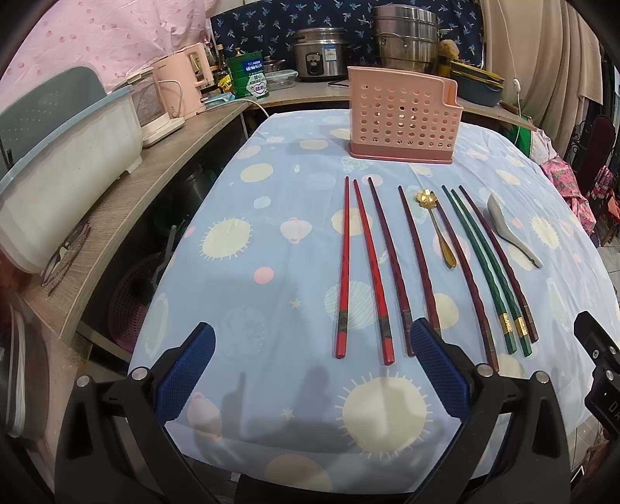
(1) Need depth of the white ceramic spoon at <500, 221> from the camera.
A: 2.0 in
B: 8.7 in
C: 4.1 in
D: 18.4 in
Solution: B
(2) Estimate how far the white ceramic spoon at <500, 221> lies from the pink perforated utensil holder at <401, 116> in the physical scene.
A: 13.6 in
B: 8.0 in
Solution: B
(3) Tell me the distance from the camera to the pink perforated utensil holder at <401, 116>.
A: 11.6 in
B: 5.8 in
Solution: A
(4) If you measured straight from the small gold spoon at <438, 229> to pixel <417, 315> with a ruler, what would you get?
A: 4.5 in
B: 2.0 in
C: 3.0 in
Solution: A
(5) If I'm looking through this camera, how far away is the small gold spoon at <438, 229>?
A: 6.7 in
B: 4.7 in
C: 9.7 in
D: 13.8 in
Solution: C
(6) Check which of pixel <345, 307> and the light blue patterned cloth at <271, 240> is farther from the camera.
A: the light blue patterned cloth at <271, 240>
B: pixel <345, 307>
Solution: A
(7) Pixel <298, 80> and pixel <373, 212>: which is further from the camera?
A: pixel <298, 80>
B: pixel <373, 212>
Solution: A
